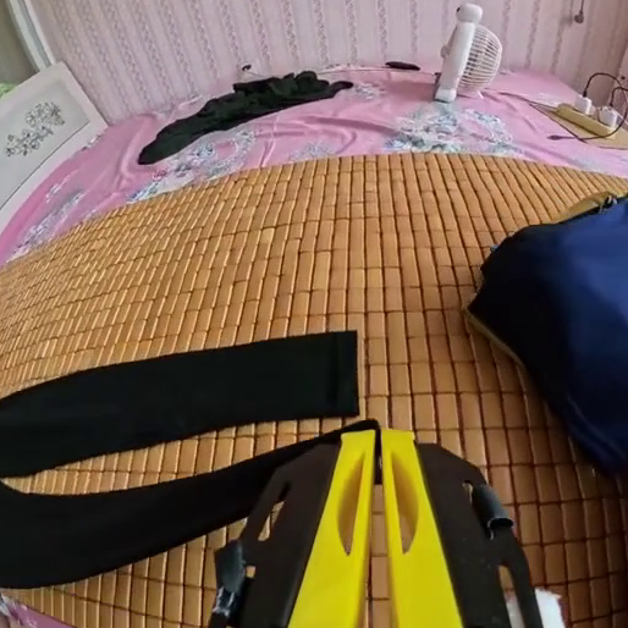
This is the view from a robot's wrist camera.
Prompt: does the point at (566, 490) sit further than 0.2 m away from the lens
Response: Yes

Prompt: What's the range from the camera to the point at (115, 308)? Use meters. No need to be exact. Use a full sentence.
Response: The distance from the camera to the point at (115, 308) is 0.65 m.

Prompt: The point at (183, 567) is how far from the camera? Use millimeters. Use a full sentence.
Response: The point at (183, 567) sits 314 mm from the camera.

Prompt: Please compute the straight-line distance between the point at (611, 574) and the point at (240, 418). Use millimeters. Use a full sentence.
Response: The distance from the point at (611, 574) to the point at (240, 418) is 492 mm.

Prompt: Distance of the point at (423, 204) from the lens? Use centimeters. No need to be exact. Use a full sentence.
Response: In camera coordinates, the point at (423, 204) has a depth of 64 cm.

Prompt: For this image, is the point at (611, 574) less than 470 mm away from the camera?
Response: Yes

